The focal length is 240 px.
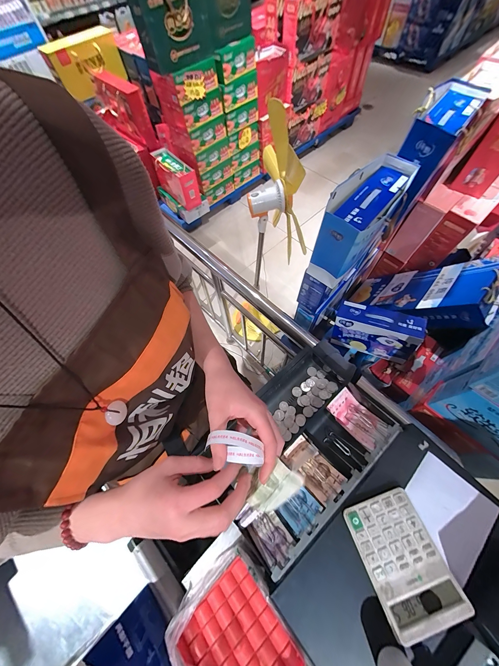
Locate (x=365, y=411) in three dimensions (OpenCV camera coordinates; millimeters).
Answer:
(279, 189, 572)

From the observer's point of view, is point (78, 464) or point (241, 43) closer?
point (78, 464)

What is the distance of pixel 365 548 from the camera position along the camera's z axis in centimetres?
39.6

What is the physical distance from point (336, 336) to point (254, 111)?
189.2cm

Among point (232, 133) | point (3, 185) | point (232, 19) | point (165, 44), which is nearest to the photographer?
point (3, 185)

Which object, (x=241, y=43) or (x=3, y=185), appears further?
(x=241, y=43)

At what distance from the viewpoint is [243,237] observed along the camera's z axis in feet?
6.956

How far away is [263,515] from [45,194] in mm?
594

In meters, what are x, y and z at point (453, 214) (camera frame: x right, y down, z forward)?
(0.894, -0.520, 1.046)

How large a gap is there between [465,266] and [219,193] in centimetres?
186.8

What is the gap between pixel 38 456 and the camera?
7.53 inches

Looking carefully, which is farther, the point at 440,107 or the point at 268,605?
the point at 440,107

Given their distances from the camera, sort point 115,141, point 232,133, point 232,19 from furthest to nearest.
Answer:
point 232,133 → point 232,19 → point 115,141

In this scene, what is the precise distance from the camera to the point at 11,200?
15.4cm

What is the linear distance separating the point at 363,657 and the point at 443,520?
0.240 metres

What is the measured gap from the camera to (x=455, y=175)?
1104 mm

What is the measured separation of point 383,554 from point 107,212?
1.995ft

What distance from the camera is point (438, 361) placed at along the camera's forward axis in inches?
46.13

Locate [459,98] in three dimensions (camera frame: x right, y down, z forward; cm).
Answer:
(65.8, -73.3, 74.7)

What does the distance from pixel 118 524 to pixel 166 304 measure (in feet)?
0.795

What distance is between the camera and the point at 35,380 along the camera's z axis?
7.27 inches

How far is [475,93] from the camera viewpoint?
737mm

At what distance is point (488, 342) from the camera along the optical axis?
0.797 metres
